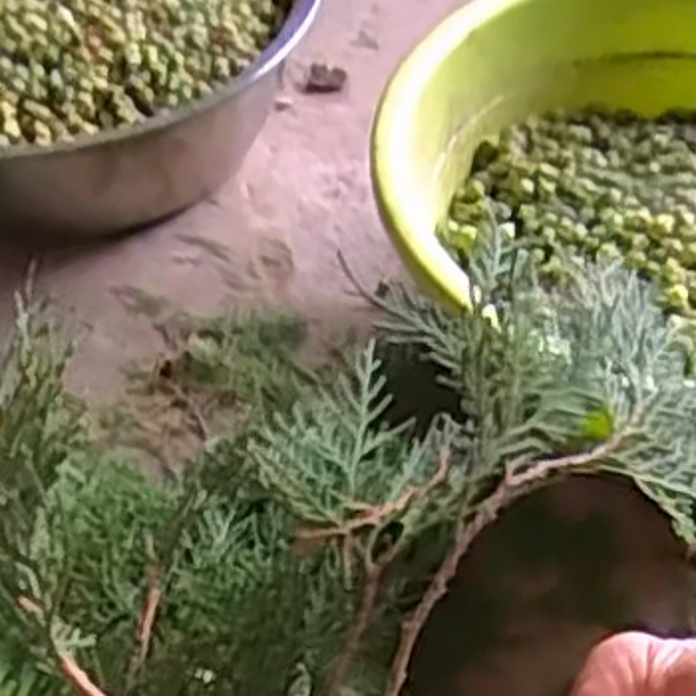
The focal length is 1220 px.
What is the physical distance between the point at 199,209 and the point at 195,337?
148 millimetres

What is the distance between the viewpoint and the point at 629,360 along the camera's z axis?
0.313m

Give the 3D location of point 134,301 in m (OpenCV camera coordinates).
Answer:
(-0.168, -0.036, 0.996)

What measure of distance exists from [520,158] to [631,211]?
0.104 meters

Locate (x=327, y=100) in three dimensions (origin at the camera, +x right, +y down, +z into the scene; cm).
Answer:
(-1.7, -22.8, 115.5)

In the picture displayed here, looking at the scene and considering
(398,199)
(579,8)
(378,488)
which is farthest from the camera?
(579,8)

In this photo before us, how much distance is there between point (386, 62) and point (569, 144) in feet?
0.963

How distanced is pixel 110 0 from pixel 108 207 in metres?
0.166

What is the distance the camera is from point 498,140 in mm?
961

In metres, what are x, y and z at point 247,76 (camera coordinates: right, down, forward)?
(-0.077, -0.213, 0.992)

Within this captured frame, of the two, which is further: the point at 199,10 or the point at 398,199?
the point at 199,10

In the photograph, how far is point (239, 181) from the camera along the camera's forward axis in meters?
1.089

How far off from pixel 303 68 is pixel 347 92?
51 millimetres

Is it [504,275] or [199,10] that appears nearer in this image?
[504,275]

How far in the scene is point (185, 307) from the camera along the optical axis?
0.997m

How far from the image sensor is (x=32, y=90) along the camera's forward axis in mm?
963

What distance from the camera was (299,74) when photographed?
117.9 centimetres

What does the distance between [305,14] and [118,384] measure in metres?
0.332

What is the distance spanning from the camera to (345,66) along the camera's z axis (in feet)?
3.922

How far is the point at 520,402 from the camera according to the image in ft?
0.919

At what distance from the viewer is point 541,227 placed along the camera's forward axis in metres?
0.894

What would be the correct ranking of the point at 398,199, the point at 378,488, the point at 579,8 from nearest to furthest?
the point at 378,488, the point at 398,199, the point at 579,8
